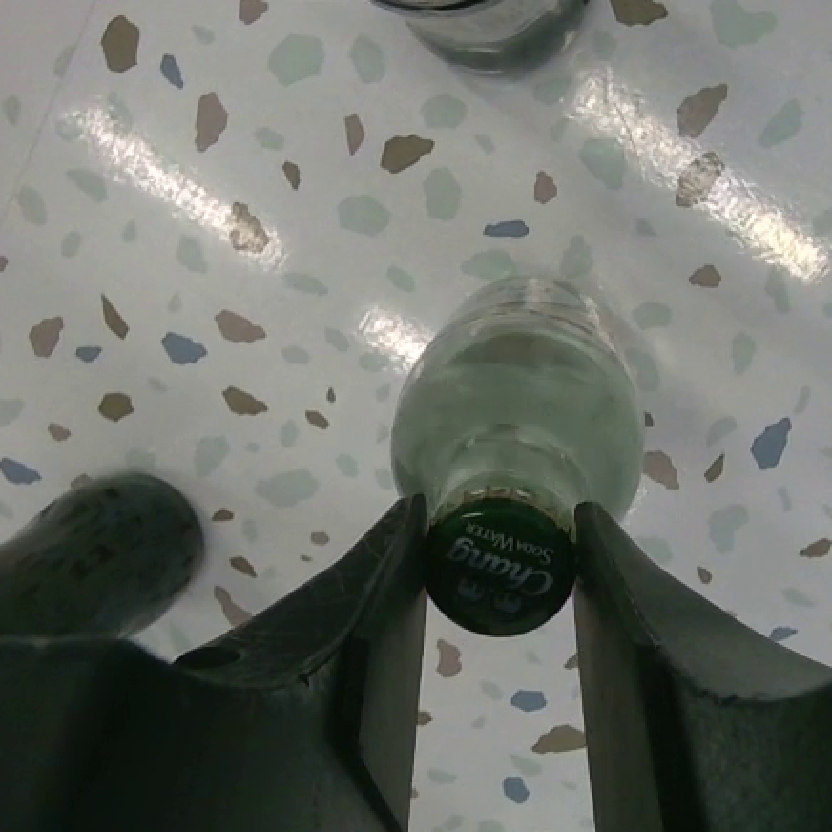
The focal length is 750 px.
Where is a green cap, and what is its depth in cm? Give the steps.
Position in the image: (499, 554)
Edge pixels: (426, 566), (575, 566)
Span in the image = 575 - 426 = 149 px
True span ≈ 2.6 cm
Depth = focal length * true span / span in the image = 750 * 2.6 / 149 = 13.1 cm
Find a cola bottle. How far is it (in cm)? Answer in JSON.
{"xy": [485, 14], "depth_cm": 16.3}
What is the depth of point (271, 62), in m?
0.267
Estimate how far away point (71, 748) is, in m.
0.035
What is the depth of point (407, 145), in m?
0.271
